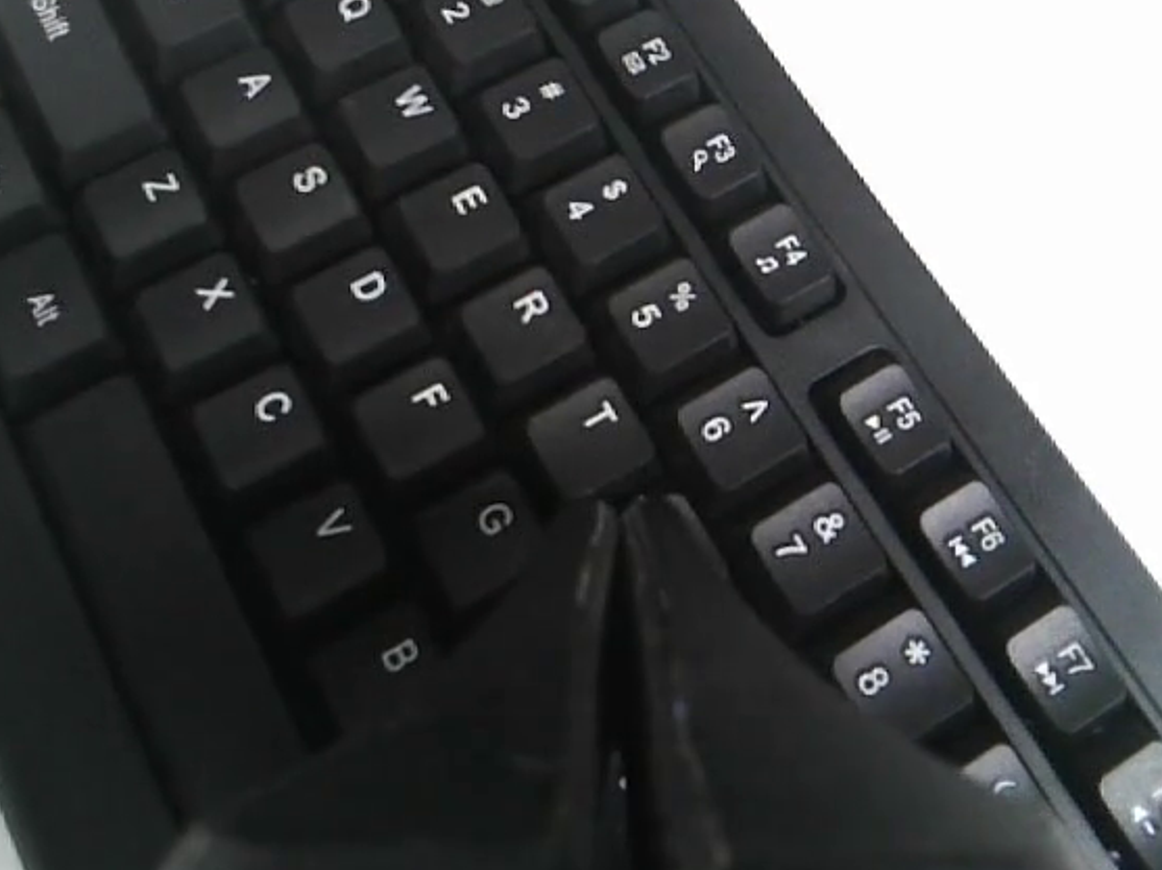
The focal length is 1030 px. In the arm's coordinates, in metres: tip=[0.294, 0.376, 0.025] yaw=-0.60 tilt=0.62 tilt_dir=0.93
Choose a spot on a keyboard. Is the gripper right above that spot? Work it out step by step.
Keyboard: at (389, 220)
Going straight down, the gripper lands at: (609, 629)
Error right in the image ≈ -0.033 m
Error up in the image ≈ 0.057 m
Image right, in the arm's axes = (cos(yaw), sin(yaw)) = (cos(-0.60), sin(-0.60)) = (0.825, -0.565)
Image up, in the arm's axes = (-sin(yaw), cos(yaw)) = (0.565, 0.825)
Move = error right · image right + error up · image up = -0.033 · (0.825, -0.565) + 0.057 · (0.565, 0.825) = (0.005, 0.066) m
Target = tip + move = (0.294, 0.376) + (0.005, 0.066) = (0.299, 0.442) m
Distance to move = √(0.005² + 0.066²) = 0.066 m
Lined up (within 0.02 m)? 0.066 ≥ 0.02, so no
